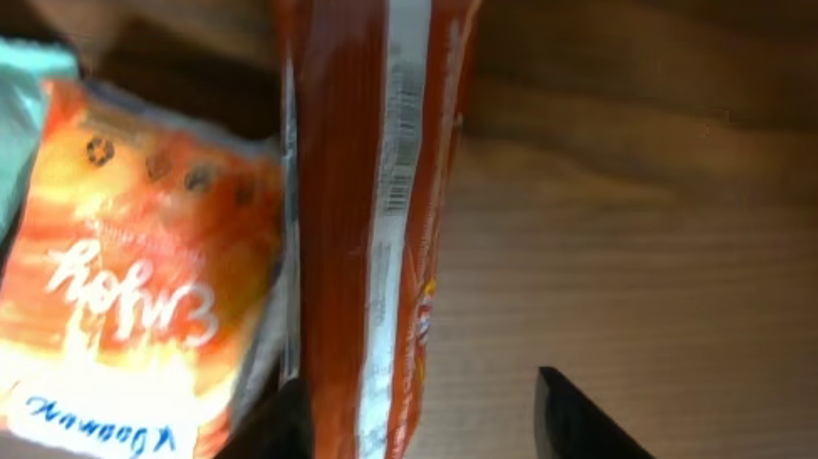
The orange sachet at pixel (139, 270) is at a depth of 10.1 cm.
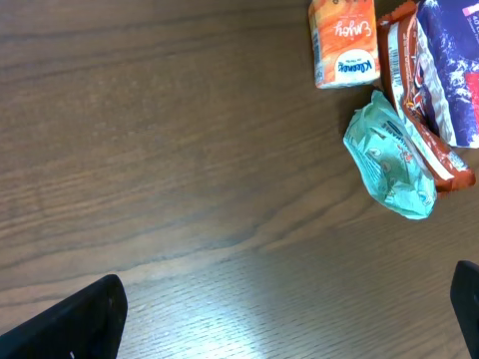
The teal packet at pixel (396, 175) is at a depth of 28.0 cm.
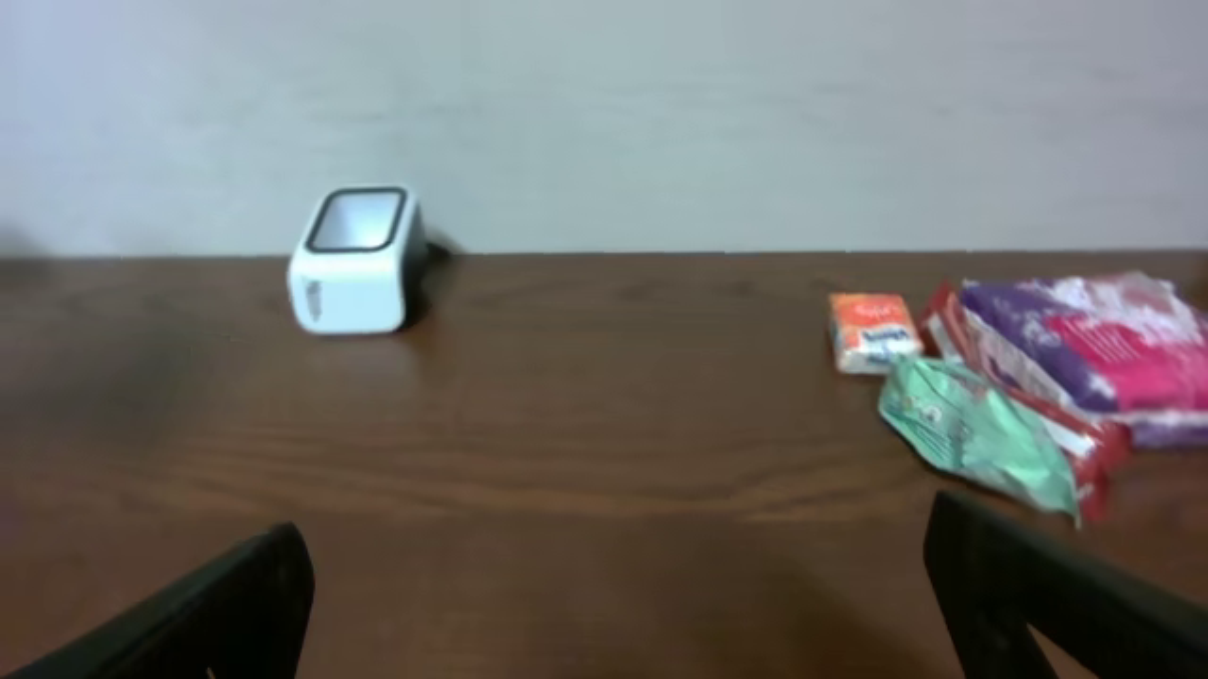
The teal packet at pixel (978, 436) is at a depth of 31.5 cm.
